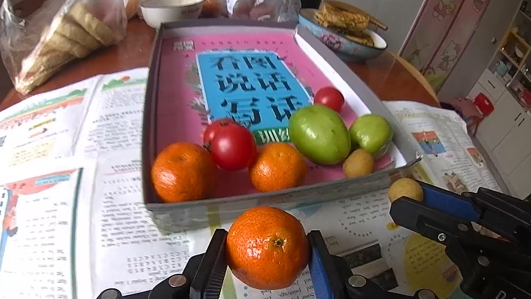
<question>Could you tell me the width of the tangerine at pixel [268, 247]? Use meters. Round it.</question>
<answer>Around 0.04 meters, I'd say.</answer>
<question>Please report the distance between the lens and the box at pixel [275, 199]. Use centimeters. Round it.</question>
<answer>I'd estimate 14 centimeters.</answer>
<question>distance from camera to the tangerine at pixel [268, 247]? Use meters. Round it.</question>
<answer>Estimated at 0.09 meters.</answer>
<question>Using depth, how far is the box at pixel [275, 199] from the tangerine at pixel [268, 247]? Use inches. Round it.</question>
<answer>Straight line: 2 inches.</answer>
